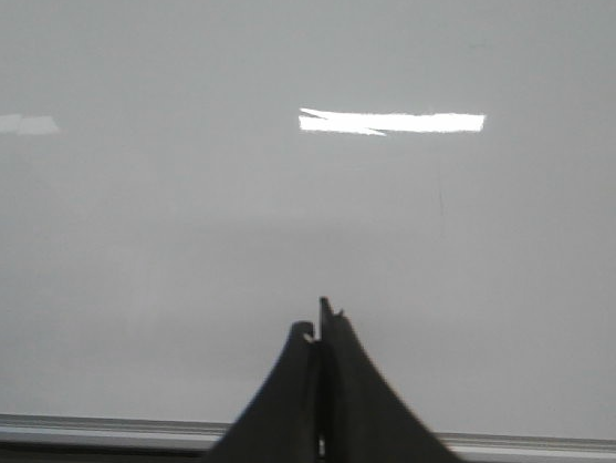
With respect to the gripper tips, the lateral displacement of the edge strip located at (72, 429) is 17.0 centimeters left.
Measured from the fingertips, the board located at (184, 236) is 25.6 centimeters away.
In camera coordinates, the edge strip located at (72, 429) has a depth of 37.8 centimeters.
For the jaws to point directly at the edge strip located at (72, 429), the camera frame direction is down.
